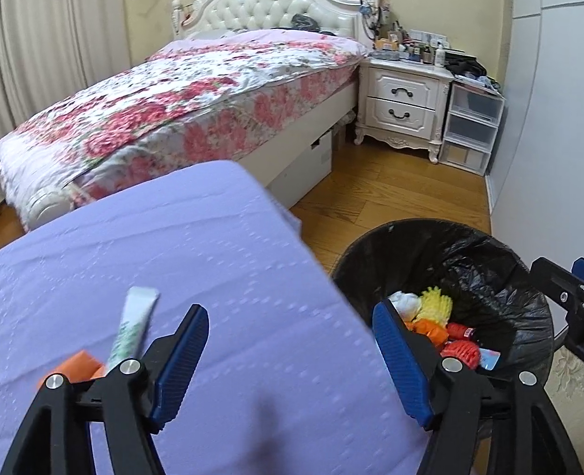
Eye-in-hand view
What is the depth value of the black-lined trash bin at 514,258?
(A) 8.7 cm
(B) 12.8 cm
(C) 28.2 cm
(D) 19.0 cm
C
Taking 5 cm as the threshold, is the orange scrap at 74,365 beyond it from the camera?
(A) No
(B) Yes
B
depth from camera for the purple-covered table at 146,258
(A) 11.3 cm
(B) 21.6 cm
B
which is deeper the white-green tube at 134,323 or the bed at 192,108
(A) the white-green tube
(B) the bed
B
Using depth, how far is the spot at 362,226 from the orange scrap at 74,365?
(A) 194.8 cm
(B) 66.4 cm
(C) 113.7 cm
C
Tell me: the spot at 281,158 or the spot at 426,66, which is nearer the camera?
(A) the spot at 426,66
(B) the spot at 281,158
B
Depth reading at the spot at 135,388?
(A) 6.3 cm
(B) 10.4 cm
A
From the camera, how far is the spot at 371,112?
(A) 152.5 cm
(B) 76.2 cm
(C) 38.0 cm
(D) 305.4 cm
A
